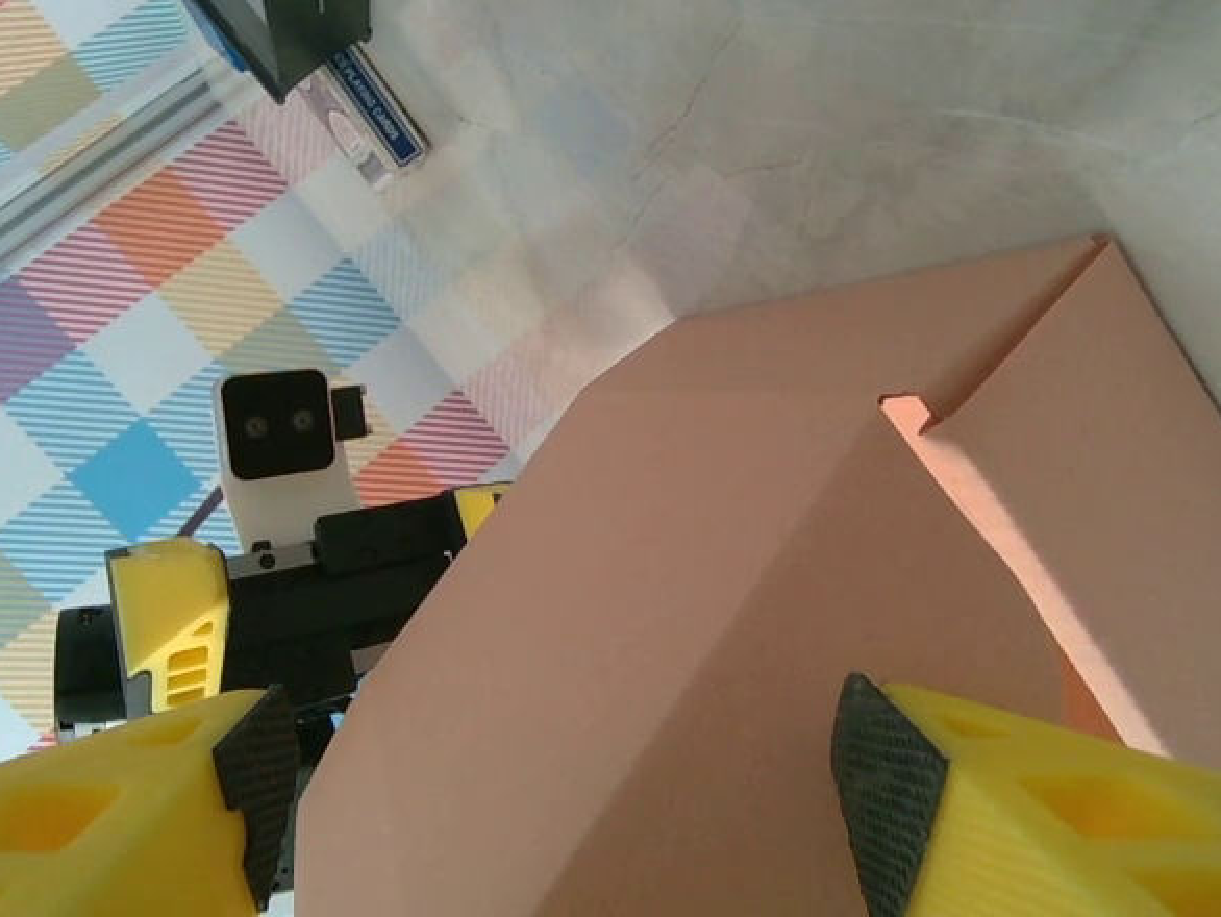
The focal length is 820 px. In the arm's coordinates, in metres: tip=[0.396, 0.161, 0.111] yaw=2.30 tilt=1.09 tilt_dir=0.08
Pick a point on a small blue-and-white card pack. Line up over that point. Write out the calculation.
Small blue-and-white card pack: pixel (363, 115)
Where the gripper would land: (960, 360)
Offset right in the image ≈ -0.218 m
Offset up in the image ≈ -0.166 m, after correcting for the viewing angle (in raw pixels, the point is above the landing spot)
Image right, in the arm's axes = (cos(yaw), sin(yaw)) = (cos(2.30), sin(2.30)) = (-0.666, 0.746)
Image up, in the arm's axes = (-sin(yaw), cos(yaw)) = (-0.746, -0.666)
Move = offset right × image right + offset up × image up = -0.218 × (-0.666, 0.746) + (-0.166) × (-0.746, -0.666) = (0.269, -0.052) m
New position = tip + move = (0.396, 0.161) + (0.269, -0.052) = (0.665, 0.109) m
Length of the move = √(0.269² + (-0.052)²) = 0.274 m
Lined up to begin with (within 0.02 m)? 0.274 ≥ 0.02, so no
